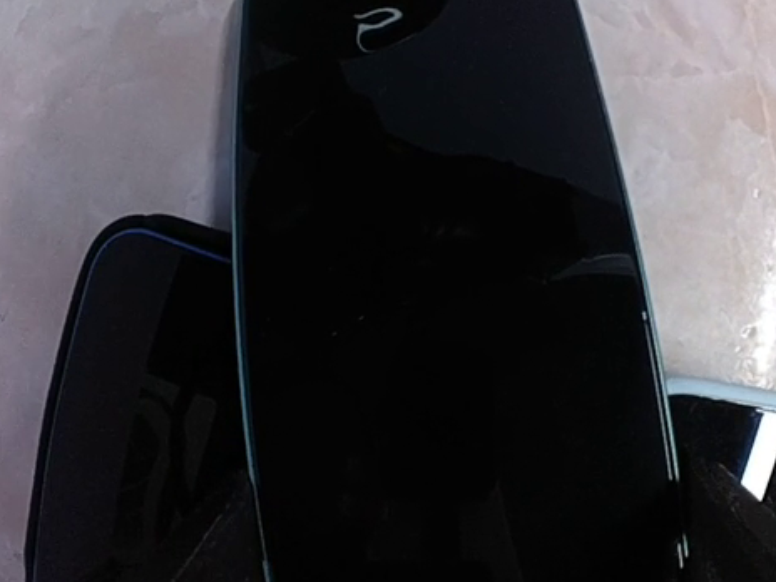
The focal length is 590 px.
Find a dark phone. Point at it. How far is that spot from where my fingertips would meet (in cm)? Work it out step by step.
Where the fingertips would meet: at (475, 504), depth ≈ 9.4 cm
Dark phone: at (457, 403), depth ≈ 9.0 cm
Ahead = object depth - fingertip depth = 9.0 - 9.4 = -0.4 cm
Right of the fingertips ≈ -0.3 cm
Down from the fingertips ≈ -2.1 cm
Total distance = sqrt(ahead^2 + right^2 + down^2) = sqrt((-0.4)^2 + (-0.3)^2 + (-2.1)^2) = 2.2 cm
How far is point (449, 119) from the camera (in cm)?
10.7
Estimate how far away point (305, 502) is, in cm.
8.3
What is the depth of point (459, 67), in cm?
11.1
